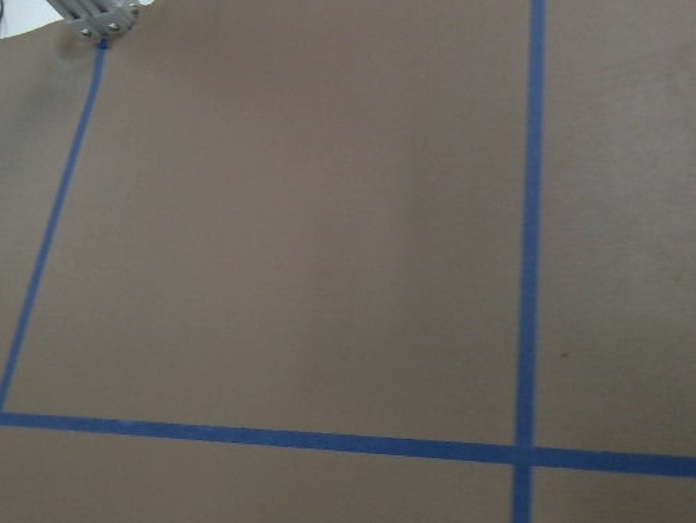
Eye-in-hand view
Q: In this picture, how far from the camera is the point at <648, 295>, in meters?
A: 0.362 m
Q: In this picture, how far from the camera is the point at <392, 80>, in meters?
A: 0.483 m
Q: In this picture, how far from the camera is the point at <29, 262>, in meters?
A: 0.536 m
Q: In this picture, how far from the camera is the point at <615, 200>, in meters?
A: 0.390 m
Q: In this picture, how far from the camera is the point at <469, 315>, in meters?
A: 0.392 m
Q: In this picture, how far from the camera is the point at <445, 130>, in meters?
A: 0.450 m
